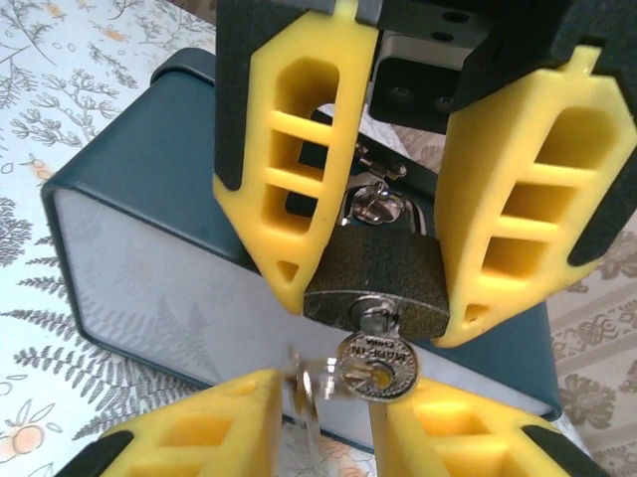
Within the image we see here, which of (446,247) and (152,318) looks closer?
(446,247)

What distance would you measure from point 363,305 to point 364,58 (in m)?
0.05

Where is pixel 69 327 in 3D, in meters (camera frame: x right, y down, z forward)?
(-0.128, 0.045, 0.195)

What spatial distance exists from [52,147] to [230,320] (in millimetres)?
200

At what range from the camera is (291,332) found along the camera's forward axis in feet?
0.46

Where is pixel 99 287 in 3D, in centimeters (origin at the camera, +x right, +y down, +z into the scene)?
(-8.3, 1.8, 14.4)

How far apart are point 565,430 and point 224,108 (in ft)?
1.87

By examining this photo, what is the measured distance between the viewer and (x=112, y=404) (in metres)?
0.19

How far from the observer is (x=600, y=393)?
0.48 metres

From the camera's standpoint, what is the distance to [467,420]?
71 mm

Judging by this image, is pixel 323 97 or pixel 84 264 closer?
pixel 323 97

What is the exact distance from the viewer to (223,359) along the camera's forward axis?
0.17 metres

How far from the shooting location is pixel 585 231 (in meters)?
0.07

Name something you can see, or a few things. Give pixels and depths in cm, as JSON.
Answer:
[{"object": "tin", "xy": [150, 228], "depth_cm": 11.2}, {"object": "padlock", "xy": [384, 270], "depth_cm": 8.6}]

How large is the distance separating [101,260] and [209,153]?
0.05 metres

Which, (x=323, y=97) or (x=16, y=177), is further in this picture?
(x=16, y=177)

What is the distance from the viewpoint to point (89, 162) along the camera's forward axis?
0.11 meters

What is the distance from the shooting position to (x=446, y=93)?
5.81 inches
